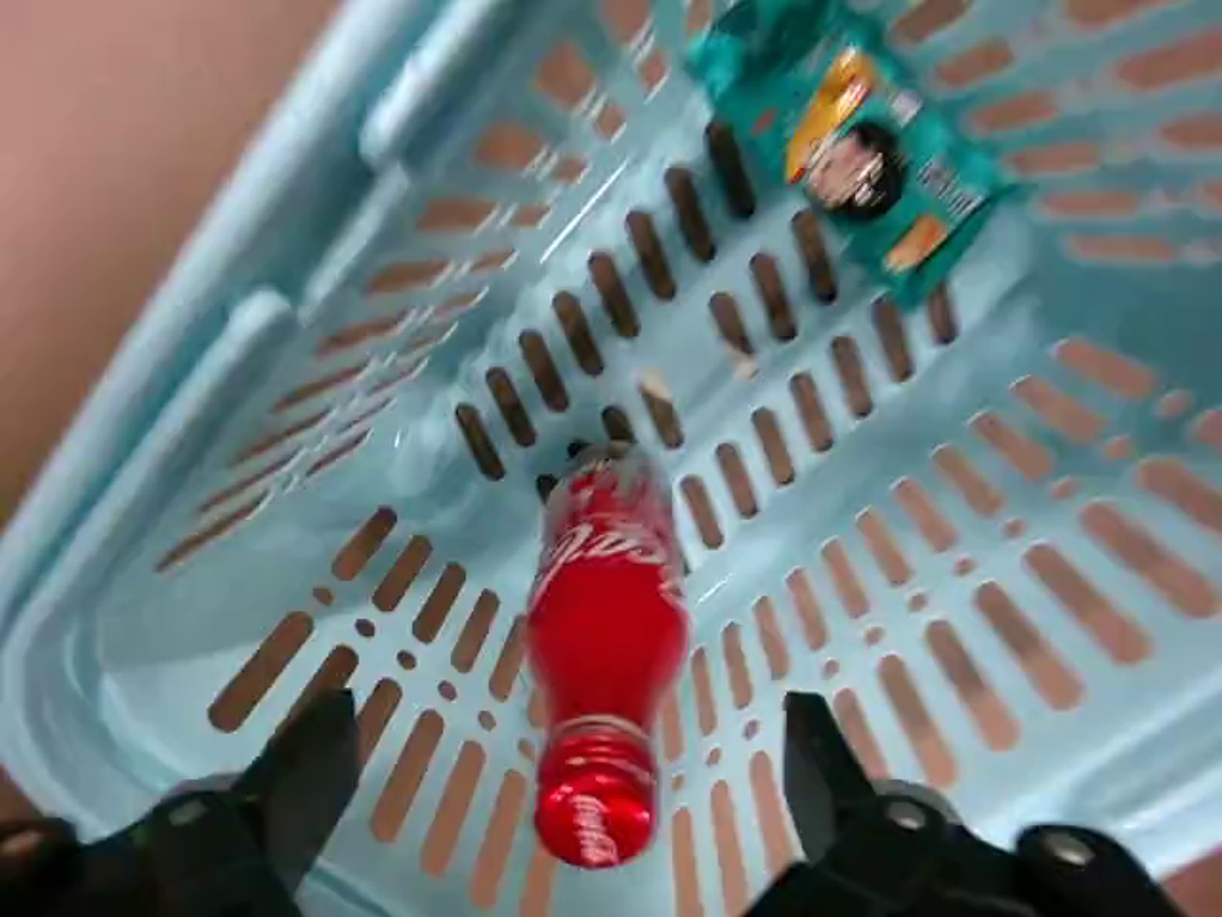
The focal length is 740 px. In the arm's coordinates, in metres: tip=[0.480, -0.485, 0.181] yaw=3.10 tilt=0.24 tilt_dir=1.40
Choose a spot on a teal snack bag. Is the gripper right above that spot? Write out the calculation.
Teal snack bag: pixel (850, 134)
Spot straight below the gripper: (597, 558)
Error right in the picture ≈ 0.081 m
Error up in the picture ≈ 0.120 m
Picture right, in the arm's axes = (cos(yaw), sin(yaw)) = (cos(3.10), sin(3.10)) = (-0.999, 0.042)
Picture up, in the arm's axes = (-sin(yaw), cos(yaw)) = (-0.042, -0.999)
Move = error right × picture right + error up × picture up = 0.081 × (-0.999, 0.042) + 0.120 × (-0.042, -0.999) = (-0.086, -0.116) m
Goal = tip + move = (0.480, -0.485) + (-0.086, -0.116) = (0.394, -0.601) m
Length of the move = √((-0.086)² + (-0.116)²) = 0.144 m
Lined up (within 0.02 m)? 0.144 ≥ 0.02, so no
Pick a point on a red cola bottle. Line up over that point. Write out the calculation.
Red cola bottle: pixel (602, 698)
Spot straight below the gripper: (597, 558)
Error right in the picture ≈ 0.004 m
Error up in the picture ≈ -0.013 m
Picture right, in the arm's axes = (cos(yaw), sin(yaw)) = (cos(3.10), sin(3.10)) = (-0.999, 0.042)
Picture up, in the arm's axes = (-sin(yaw), cos(yaw)) = (-0.042, -0.999)
Move = error right × picture right + error up × picture up = 0.004 × (-0.999, 0.042) + (-0.013) × (-0.042, -0.999) = (-0.003, 0.013) m
Goal = tip + move = (0.480, -0.485) + (-0.003, 0.013) = (0.477, -0.472) m
Length of the move = √((-0.003)² + 0.013²) = 0.013 m
Lined up to begin with (within 0.02 m)? 0.013 < 0.02, so yes
